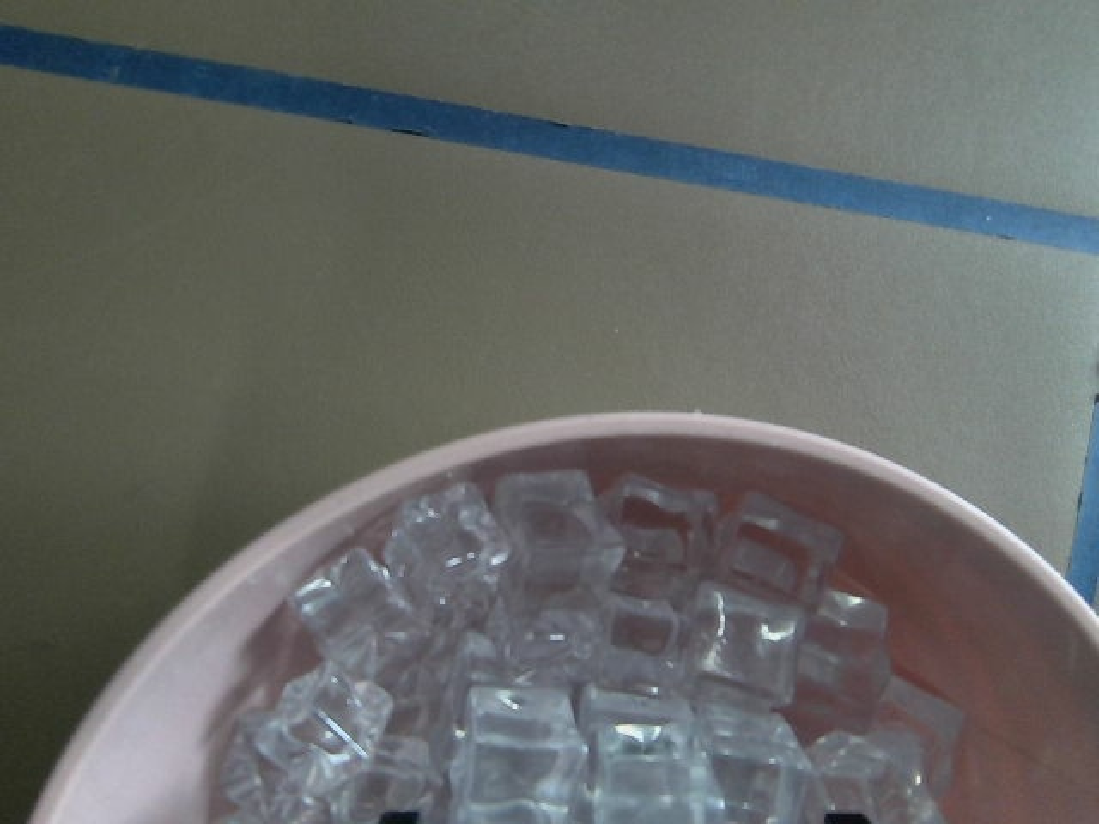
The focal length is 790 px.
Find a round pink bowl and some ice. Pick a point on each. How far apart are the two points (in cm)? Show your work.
Round pink bowl: at (989, 630), depth ≈ 15.5 cm
Ice: at (780, 553), depth ≈ 17.5 cm
Gap in the image plane ≈ 3.7 cm
Depth gap = 17.5 − 15.5 = 2.0 cm
Straight-line distance = √(gap in the image plane² + depth gap²) = √(3.7² + 2.0²) = 4.2 cm
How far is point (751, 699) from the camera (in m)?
0.17
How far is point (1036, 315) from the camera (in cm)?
23.1
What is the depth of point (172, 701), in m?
0.14
